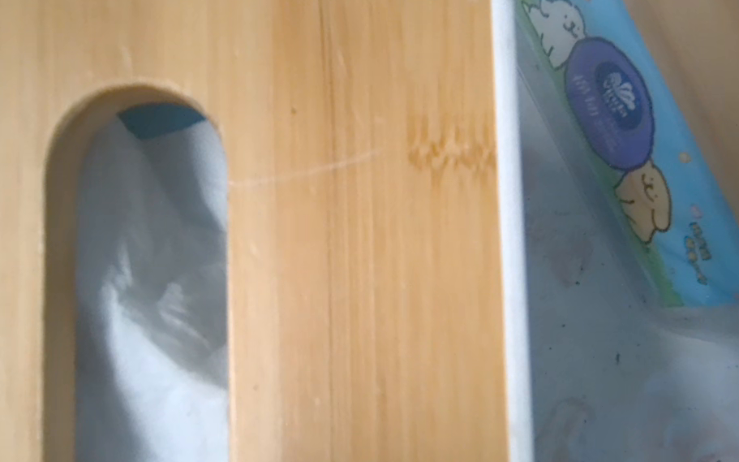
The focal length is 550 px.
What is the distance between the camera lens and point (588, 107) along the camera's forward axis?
0.177m

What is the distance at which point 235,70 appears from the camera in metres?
0.091

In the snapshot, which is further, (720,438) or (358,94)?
(720,438)

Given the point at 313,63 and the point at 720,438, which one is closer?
the point at 313,63

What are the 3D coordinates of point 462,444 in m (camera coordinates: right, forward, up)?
(0.014, 0.079, -0.029)

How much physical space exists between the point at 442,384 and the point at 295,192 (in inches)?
1.41

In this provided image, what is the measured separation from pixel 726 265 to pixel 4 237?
0.170 metres

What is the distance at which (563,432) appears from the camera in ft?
0.667

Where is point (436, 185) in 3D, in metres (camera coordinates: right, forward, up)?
(0.011, 0.087, 0.007)

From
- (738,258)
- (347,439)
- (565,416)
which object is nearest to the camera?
(347,439)

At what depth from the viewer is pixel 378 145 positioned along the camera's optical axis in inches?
3.49

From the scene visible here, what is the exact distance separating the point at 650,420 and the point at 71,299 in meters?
0.202

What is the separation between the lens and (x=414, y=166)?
3.47 inches

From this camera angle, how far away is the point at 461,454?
0.079 meters

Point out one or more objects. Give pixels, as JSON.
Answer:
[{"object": "tissue paper", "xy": [146, 424]}]

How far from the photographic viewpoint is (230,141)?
0.090 metres

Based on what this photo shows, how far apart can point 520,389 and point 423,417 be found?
0.015 m

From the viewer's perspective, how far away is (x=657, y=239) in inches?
6.89
